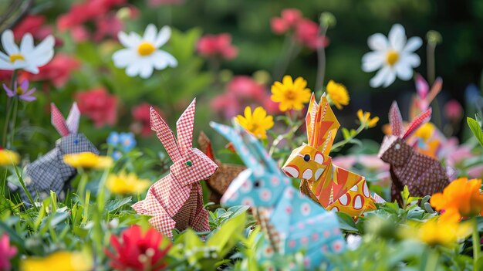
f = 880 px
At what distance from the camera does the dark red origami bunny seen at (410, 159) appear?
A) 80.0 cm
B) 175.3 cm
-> A)
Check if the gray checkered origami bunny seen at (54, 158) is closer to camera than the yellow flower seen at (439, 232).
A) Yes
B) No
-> B)
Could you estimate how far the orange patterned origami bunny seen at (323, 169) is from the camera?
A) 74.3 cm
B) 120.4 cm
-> A)
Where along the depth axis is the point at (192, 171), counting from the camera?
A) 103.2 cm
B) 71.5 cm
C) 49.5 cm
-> B)
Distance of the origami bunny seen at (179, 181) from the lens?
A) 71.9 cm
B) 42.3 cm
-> A)
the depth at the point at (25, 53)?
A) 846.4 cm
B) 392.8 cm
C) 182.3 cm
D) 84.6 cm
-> D)
